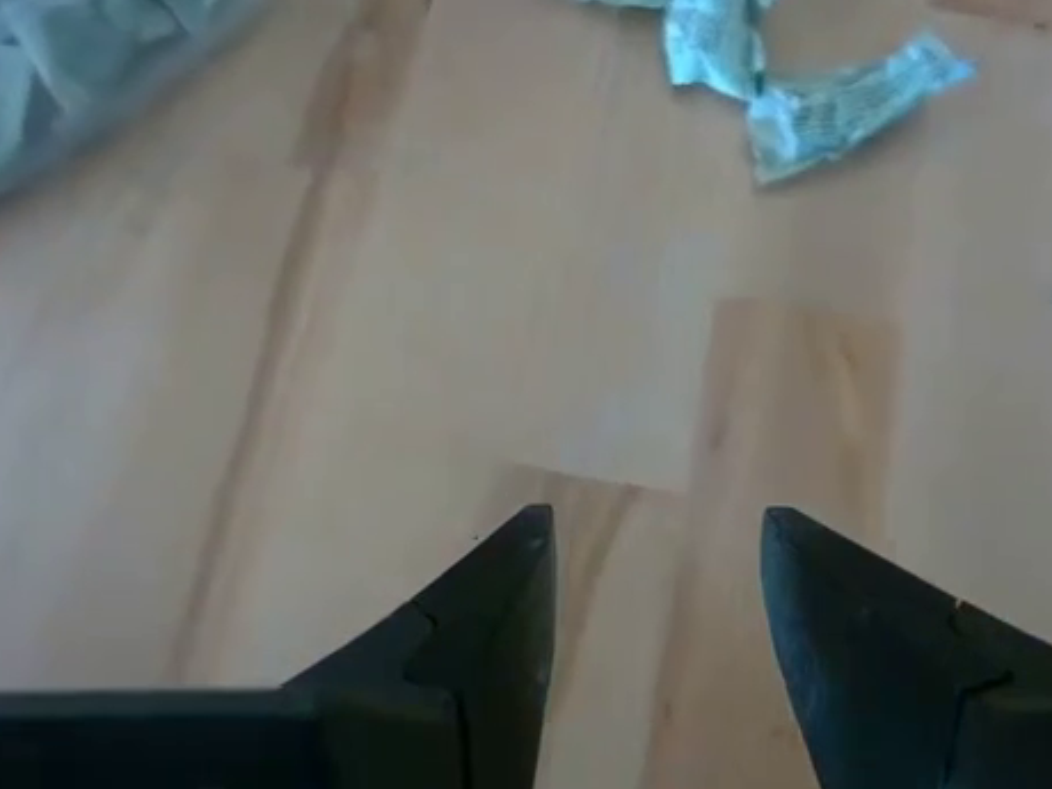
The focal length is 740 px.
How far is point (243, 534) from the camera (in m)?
0.159
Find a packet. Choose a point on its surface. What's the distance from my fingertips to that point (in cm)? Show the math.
Where the fingertips would meet: at (663, 539), depth ~ 11.0 cm
Packet: at (819, 113), depth ~ 17.9 cm
Forward = object depth - fingertip depth = 17.9 - 11.0 = 6.9 cm
Right of the fingertips ~ 4.4 cm
Down from the fingertips ~ -9.1 cm
Straight-line distance = sqrt(forward**2 + right**2 + down**2) = sqrt(6.9**2 + 4.4**2 + (-9.1)**2) = 12.2 cm
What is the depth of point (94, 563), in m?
0.158
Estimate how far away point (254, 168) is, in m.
0.183
